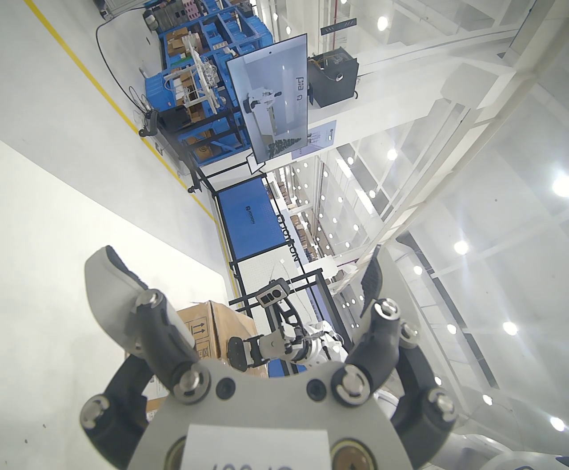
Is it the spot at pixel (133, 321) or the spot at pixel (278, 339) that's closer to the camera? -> the spot at pixel (133, 321)
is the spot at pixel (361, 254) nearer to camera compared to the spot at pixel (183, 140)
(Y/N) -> N
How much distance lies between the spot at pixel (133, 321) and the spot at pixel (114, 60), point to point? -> 9.9 ft
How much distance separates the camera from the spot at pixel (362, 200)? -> 18.5 ft
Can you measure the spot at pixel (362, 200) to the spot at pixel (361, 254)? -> 5.2 ft
